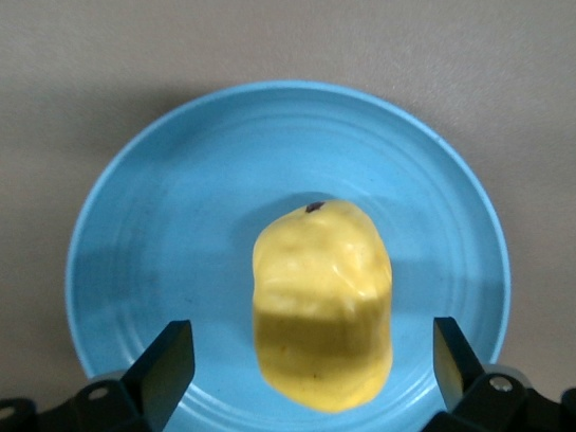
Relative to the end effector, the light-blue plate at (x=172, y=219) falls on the left.
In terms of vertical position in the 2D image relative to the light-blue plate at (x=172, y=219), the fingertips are further down.
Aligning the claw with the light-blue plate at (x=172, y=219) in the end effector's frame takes 6.5 centimetres left and 3.9 centimetres up.
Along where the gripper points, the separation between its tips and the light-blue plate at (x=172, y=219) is 2.7 centimetres.
